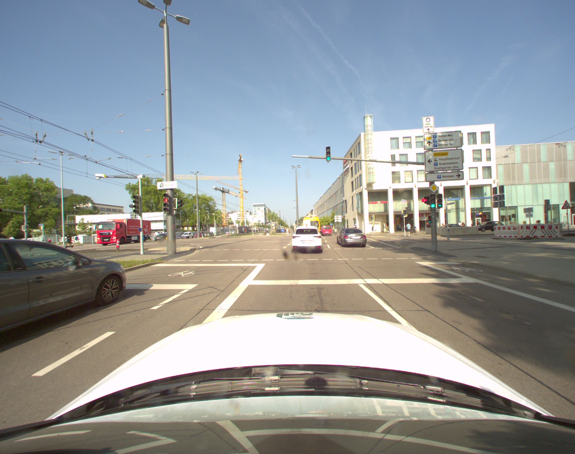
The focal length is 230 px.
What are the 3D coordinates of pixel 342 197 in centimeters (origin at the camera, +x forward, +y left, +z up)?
(6829, -1673, 873)

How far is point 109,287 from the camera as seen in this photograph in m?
4.76

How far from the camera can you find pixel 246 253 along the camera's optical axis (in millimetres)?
13480

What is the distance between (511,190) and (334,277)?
62075mm

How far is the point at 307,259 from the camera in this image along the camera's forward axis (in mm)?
10563

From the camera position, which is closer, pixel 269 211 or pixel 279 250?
pixel 279 250

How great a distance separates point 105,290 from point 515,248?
17.1 metres

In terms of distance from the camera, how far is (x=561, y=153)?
152ft

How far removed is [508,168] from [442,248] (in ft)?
172

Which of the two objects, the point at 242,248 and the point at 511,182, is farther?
the point at 511,182

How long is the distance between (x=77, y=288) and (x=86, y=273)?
1.05 feet

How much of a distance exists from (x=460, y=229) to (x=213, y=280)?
2855 cm

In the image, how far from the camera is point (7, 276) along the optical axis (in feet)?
10.1

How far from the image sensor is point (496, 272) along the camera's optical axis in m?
7.08

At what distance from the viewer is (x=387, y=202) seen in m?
49.6

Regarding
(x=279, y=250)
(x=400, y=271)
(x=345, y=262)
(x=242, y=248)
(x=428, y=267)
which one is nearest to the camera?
(x=400, y=271)

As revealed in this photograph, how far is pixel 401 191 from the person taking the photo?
49.4 meters

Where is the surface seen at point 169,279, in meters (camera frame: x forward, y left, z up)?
(6.98, 3.60, -1.59)

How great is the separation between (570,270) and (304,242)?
935 centimetres

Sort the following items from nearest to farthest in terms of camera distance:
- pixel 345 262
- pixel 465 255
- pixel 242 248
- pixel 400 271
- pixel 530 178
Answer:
pixel 400 271 → pixel 345 262 → pixel 465 255 → pixel 242 248 → pixel 530 178

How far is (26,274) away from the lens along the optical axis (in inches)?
130

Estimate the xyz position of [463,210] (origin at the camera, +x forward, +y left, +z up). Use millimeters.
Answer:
(48072, -38103, 3461)

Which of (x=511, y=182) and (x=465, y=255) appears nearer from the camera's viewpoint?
(x=465, y=255)
